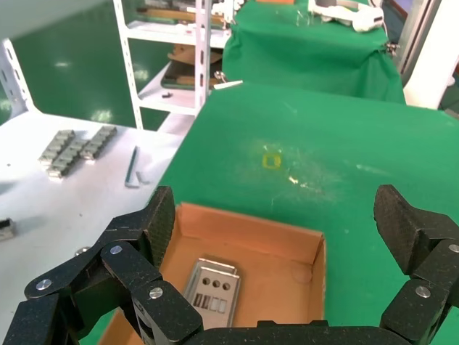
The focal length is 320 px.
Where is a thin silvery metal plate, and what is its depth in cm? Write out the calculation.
Pixel: (213, 286)
Edges: (186, 290), (235, 300)
Span in the image = √((235 - 186)² + (300 - 290)²) = 50 px
Real span ≈ 5.0 cm
Distance from the camera = focal length · real span / span in the image = 320 · 5.0 / 50 = 32.0 cm
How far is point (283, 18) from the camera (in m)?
1.252
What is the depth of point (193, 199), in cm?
45.0
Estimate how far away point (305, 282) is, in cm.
36.5
